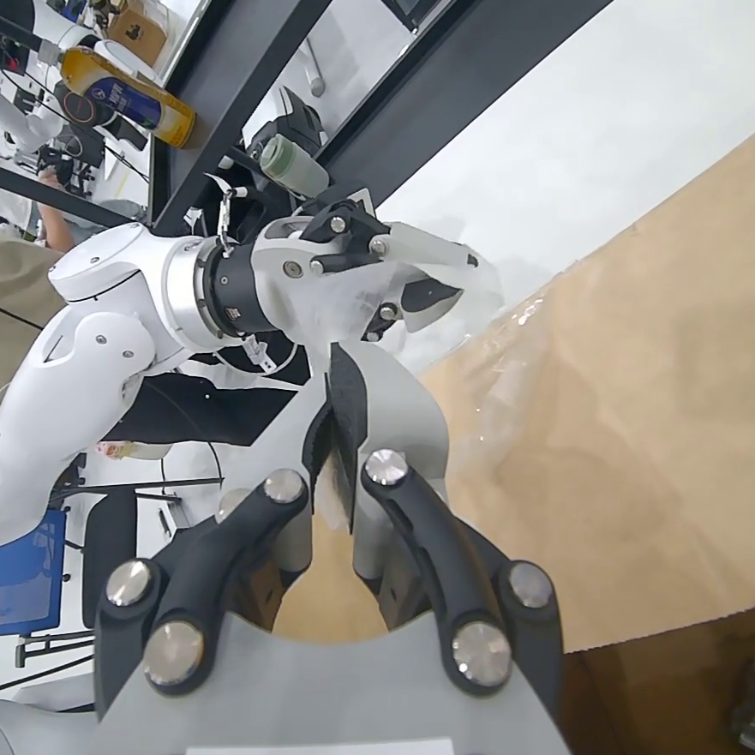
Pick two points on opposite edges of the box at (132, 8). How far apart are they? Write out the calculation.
Physical size ≈ 16.4 cm
Endpoints: (113, 6), (167, 14)
Size in pixels = √((167 - 113)² + (14 - 6)²) = 55 px
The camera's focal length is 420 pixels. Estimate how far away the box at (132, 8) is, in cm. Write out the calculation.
Depth = focal length × physical size / size in pixels = 420 × 16.4 / 55 = 125.2 cm
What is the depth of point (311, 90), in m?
1.59
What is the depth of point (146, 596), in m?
0.07
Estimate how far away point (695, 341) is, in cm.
12.6
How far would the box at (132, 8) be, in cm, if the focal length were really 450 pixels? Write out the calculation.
Depth = focal length × physical size / size in pixels = 450 × 16.4 / 55 = 134.2 cm
